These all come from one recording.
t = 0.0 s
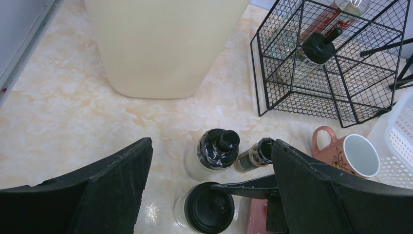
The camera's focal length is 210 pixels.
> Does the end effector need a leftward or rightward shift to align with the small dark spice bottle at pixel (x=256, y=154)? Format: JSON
{"answer": "right"}
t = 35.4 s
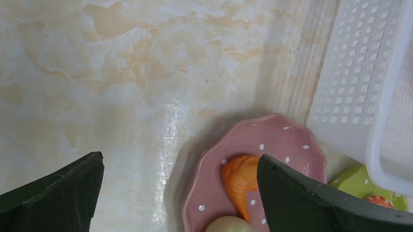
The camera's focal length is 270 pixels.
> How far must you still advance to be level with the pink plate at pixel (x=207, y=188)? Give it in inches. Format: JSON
{"answer_in": 1.8}
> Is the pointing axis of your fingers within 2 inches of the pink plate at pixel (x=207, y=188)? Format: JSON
{"answer": false}
